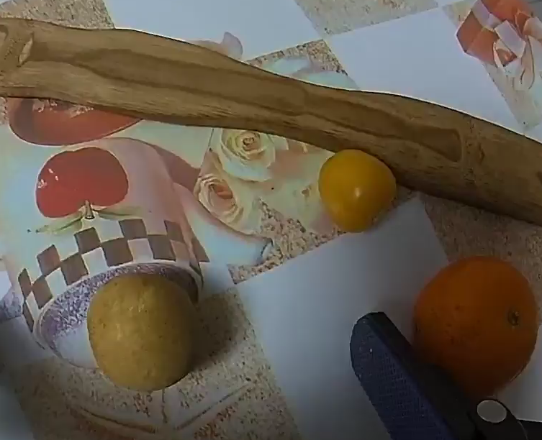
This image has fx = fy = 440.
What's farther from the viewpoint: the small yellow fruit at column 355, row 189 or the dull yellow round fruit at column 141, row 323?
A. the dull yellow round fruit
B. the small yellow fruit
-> B
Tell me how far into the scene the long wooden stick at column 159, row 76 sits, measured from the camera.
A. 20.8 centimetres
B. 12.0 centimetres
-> B
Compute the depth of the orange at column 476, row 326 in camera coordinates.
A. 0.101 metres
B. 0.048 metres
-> A
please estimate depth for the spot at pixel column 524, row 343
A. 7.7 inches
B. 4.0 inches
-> B
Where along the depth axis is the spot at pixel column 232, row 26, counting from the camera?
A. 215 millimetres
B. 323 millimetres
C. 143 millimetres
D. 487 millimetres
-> C
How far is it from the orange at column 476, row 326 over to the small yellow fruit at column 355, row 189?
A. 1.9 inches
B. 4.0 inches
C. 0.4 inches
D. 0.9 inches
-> A
